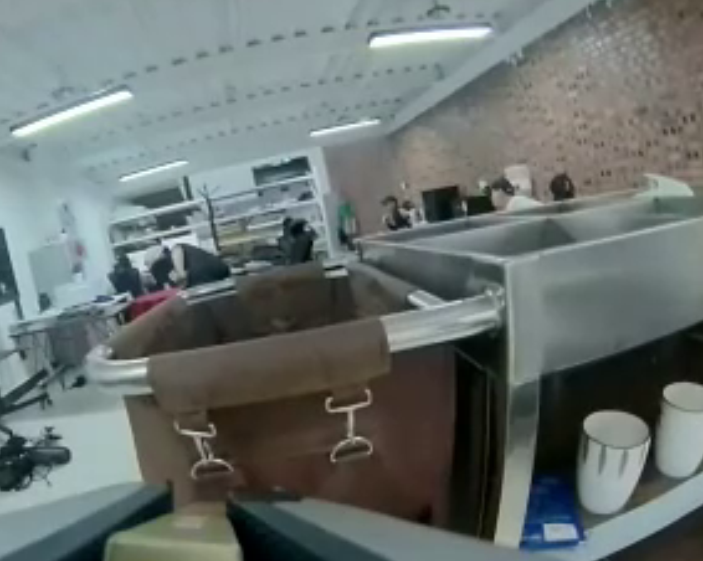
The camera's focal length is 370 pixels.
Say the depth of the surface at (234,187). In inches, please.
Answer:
178.8 inches
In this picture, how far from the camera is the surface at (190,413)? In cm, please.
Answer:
22.5 centimetres
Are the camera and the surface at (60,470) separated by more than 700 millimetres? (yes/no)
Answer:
yes
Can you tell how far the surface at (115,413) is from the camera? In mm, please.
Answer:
2376 millimetres
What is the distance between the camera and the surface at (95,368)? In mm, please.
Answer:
233 millimetres
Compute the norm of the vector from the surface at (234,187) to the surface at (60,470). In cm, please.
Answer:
379.9 centimetres
